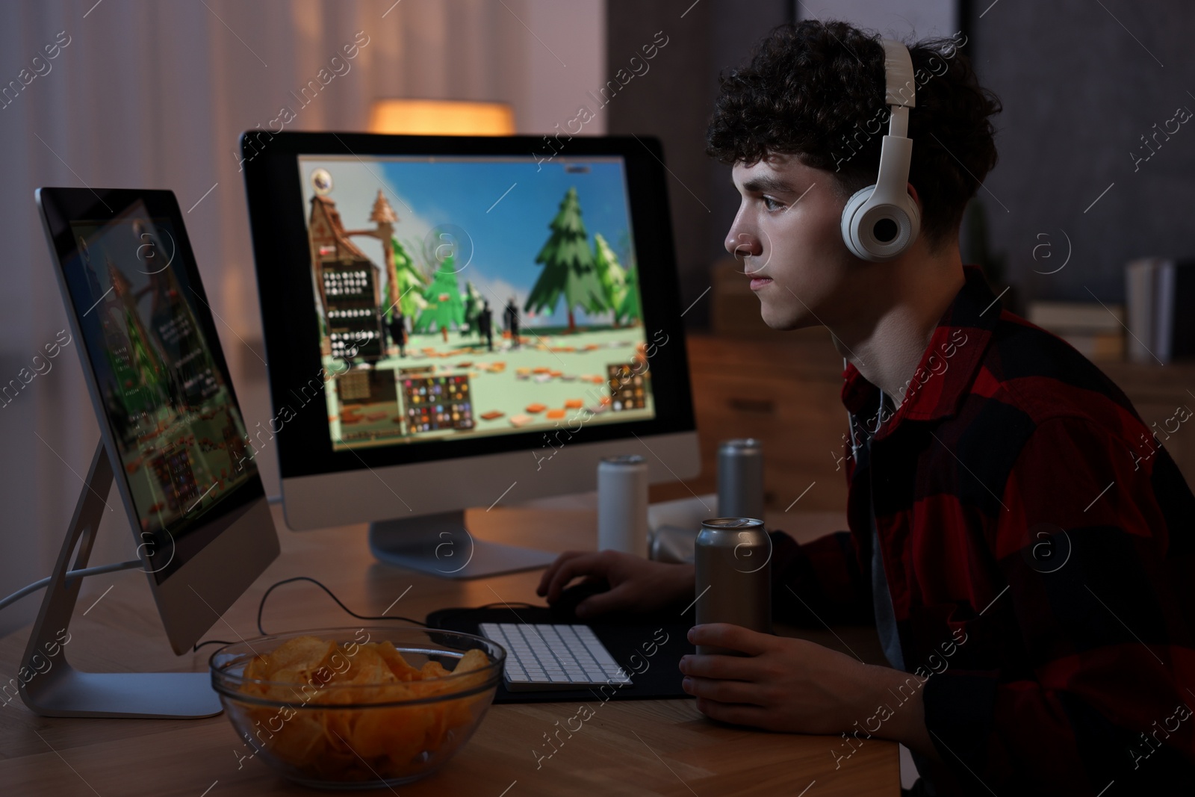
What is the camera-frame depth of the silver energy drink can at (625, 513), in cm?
134.3
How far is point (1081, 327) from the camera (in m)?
2.699
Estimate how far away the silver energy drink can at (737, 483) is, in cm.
142.7
